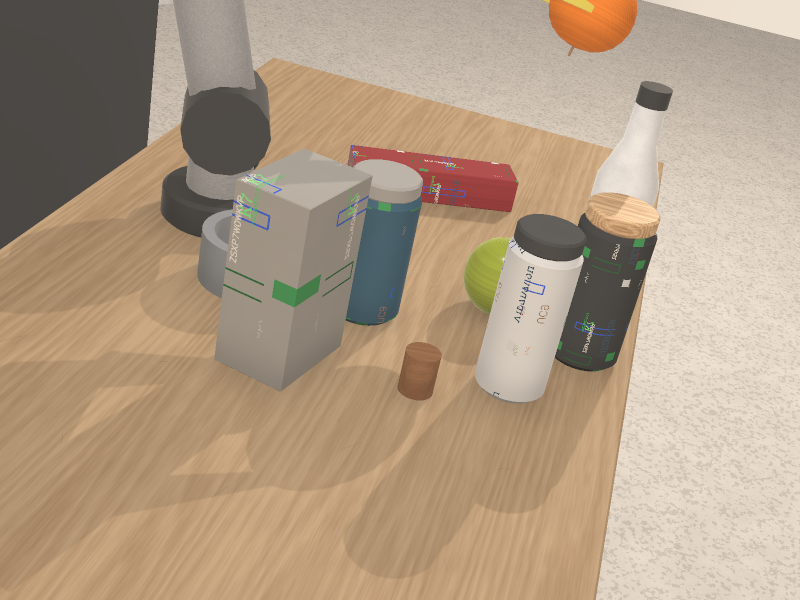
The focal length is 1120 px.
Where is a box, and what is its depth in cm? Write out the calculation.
Position in the image: (290, 266)
Endpoints: (265, 383), (309, 151)
Size in pixels = √((309 − 265)² + (383 − 151)²) = 236 px
Actual size ≈ 19.0 cm
Depth = focal length × actual size / size in pixels = 1120 × 19.0 / 236 = 90.2 cm
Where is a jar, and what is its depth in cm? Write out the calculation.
Position in the image: (607, 279)
Endpoints: (572, 367), (629, 196)
Size in pixels = √((629 − 572)² + (367 − 196)²) = 180 px
Actual size ≈ 16.1 cm
Depth = focal length × actual size / size in pixels = 1120 × 16.1 / 180 = 100.2 cm
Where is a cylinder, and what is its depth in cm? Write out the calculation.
Position in the image: (419, 371)
Endpoints: (412, 399), (425, 343)
Size in pixels = √((425 − 412)² + (399 − 343)²) = 57 px
Actual size ≈ 4.8 cm
Depth = focal length × actual size / size in pixels = 1120 × 4.8 / 57 = 94.3 cm
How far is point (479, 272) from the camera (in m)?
1.035
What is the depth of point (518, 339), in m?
0.909
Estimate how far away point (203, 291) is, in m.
1.011
